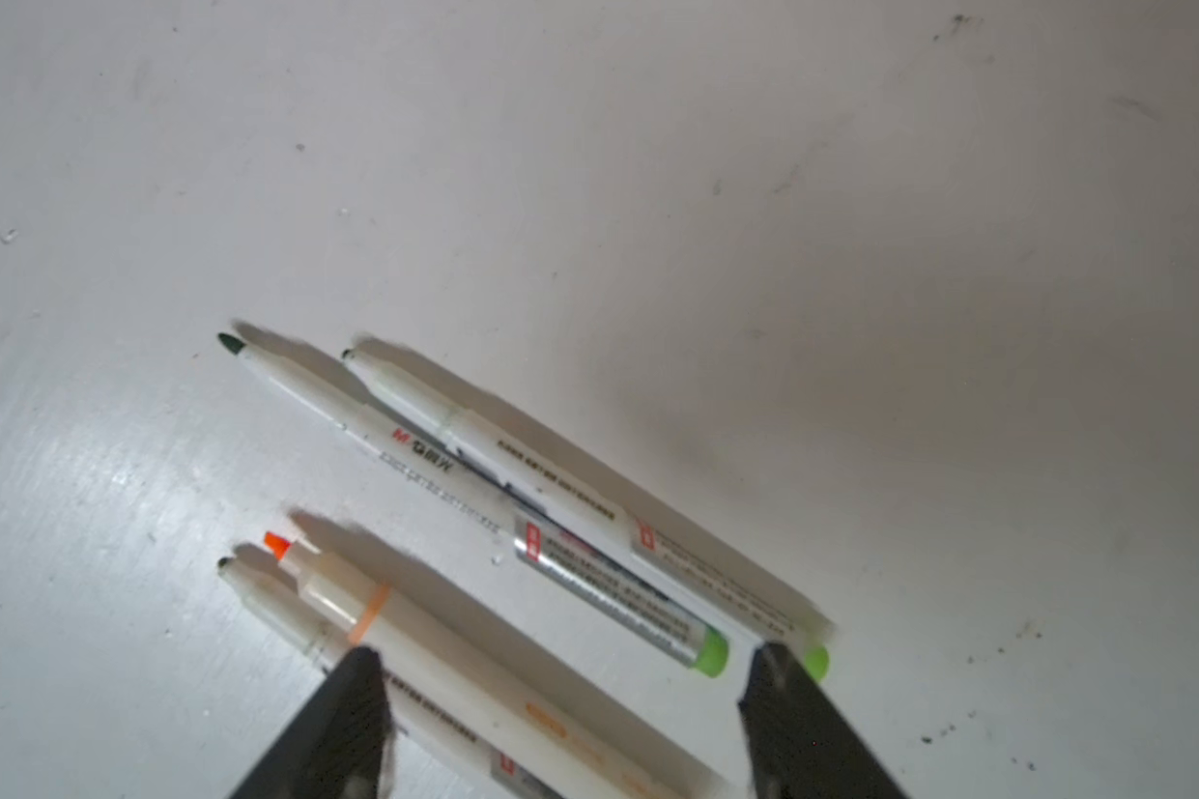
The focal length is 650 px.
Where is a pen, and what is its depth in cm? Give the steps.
Pixel: (662, 622)
Endpoints: (222, 333), (724, 664)
Apparent span = sqrt((724 - 222)^2 + (664 - 333)^2) = 601 px
Actual span ≈ 13.8 cm
Distance = focal length * actual span / apparent span = 650 * 13.8 / 601 = 14.9 cm
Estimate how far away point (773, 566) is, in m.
0.157
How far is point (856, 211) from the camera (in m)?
0.153
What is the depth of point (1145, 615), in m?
0.159
